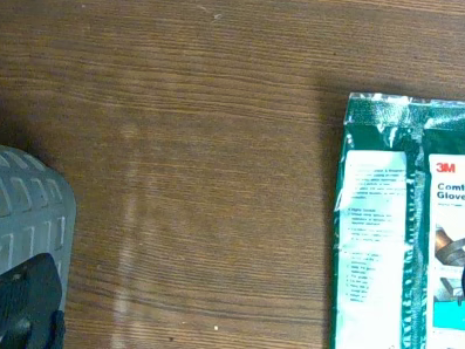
Along the gripper's pointing direction, would the packet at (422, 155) lie beyond a 45 centimeters advance?
Nope.
How far is the packet displaced sideways from the gripper fingers? Use centimeters. Roughly is fine.
13 centimeters to the right.
